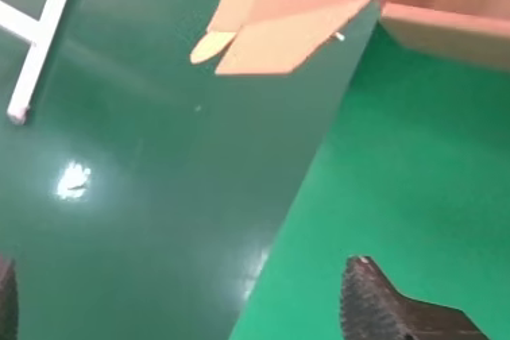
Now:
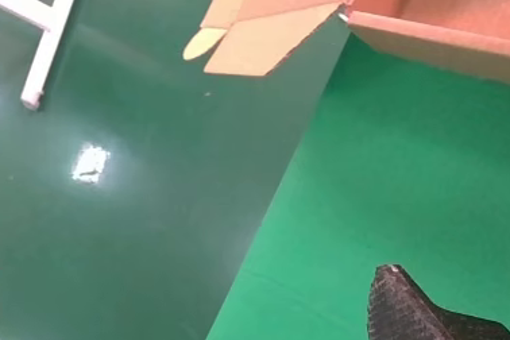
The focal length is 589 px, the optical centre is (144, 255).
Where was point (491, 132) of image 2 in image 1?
out of view
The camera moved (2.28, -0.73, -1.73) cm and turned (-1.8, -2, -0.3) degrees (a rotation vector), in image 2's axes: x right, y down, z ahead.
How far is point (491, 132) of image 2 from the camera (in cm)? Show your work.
Same point in image 1: out of view, so can't triangulate
Depth by eye ≈ 29.0 cm
